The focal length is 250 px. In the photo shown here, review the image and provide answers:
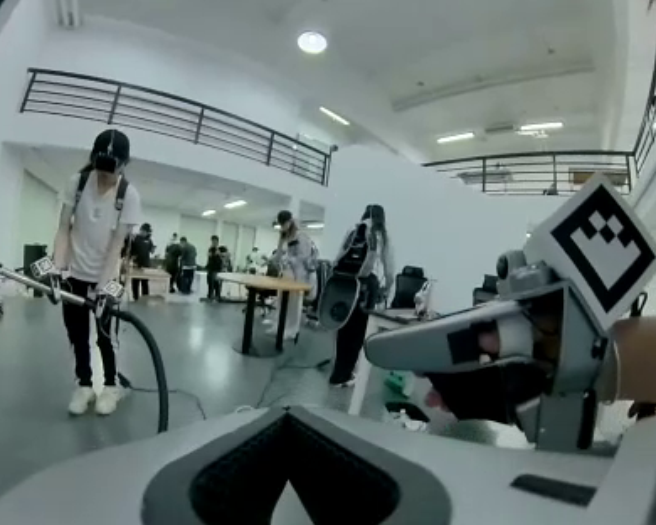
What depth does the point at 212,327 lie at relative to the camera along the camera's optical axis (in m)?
3.004

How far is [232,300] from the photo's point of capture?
4.826 m

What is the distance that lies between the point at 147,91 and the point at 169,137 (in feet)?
2.973

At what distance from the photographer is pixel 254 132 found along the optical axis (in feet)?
15.682

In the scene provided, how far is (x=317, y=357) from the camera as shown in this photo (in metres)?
2.624

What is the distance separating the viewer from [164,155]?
11.617 feet

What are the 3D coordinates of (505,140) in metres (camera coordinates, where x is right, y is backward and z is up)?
(5.355, -6.680, 3.637)

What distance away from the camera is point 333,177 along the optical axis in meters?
5.764

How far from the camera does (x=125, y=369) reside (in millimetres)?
1470

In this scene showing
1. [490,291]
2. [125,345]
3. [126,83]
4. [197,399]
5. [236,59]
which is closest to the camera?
[197,399]

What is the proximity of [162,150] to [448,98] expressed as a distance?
264.56 inches

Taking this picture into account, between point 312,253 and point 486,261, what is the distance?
256.1 centimetres

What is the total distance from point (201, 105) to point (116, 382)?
4636 millimetres

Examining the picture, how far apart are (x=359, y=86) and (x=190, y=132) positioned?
4.698 metres

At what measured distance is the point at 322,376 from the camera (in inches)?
85.41

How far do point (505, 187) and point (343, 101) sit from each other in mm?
4362

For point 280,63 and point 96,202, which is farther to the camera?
point 280,63

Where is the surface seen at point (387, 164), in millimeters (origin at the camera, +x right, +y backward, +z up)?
(1163, -4759, 1874)

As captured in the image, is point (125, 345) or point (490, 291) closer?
point (125, 345)

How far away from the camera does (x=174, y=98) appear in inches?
138.46

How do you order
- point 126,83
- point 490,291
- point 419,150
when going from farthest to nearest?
point 419,150 > point 126,83 > point 490,291

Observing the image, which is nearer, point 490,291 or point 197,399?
point 197,399

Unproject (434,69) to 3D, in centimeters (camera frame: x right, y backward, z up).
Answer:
(257.0, -504.7, 440.3)
